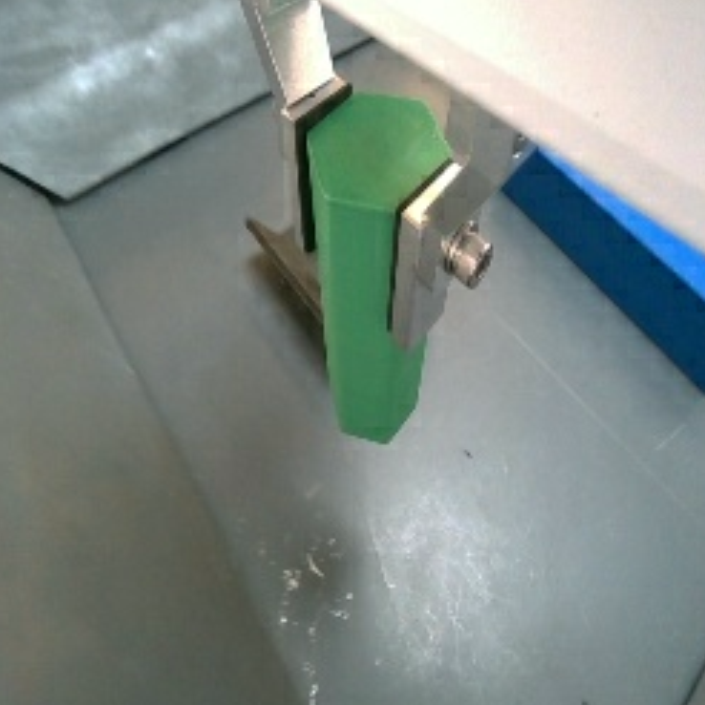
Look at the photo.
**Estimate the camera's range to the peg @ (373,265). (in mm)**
I'd estimate 126 mm.

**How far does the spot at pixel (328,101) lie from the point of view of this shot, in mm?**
Roughly 131 mm.

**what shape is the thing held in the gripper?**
it's a long hexagonal prism.

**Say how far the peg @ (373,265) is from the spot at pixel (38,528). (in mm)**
I get 196 mm.

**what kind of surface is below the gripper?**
a scuffed, scratched grey surface

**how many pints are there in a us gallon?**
there are 8 pints in a us gallon.

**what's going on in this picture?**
a metal gripper is holding a green six-sided peg upright above a scuffed grey surface, with something blue off to the right.

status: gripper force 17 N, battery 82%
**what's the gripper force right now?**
17 N

